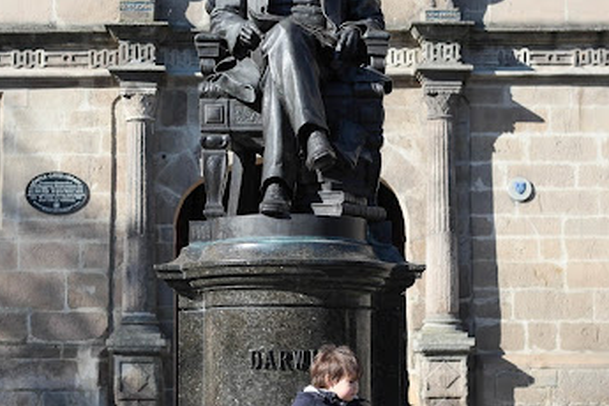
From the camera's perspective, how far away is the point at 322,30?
21.4ft

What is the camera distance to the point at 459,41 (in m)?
13.0

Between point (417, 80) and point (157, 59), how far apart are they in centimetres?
258

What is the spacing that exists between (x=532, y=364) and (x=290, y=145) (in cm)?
711

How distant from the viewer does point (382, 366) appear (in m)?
6.26

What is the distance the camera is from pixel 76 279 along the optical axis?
512 inches

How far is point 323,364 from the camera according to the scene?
561 cm

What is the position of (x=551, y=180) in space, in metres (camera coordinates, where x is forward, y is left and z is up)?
(13.02, -2.44, 0.22)

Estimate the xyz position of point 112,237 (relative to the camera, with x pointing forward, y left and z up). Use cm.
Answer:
(1304, 190, -34)

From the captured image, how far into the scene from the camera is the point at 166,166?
13.2m

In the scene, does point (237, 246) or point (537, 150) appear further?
point (537, 150)

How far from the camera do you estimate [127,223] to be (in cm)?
1294

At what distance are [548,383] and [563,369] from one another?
206mm

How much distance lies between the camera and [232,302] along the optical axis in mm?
6068

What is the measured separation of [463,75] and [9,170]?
15.0 feet

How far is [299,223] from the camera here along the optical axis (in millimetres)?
6179

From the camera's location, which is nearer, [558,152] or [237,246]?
[237,246]

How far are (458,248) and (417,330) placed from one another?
0.91 metres

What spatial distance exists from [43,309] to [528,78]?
5306 millimetres

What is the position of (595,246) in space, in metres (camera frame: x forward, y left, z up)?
(12.93, -2.86, -0.42)

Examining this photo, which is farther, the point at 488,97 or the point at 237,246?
the point at 488,97
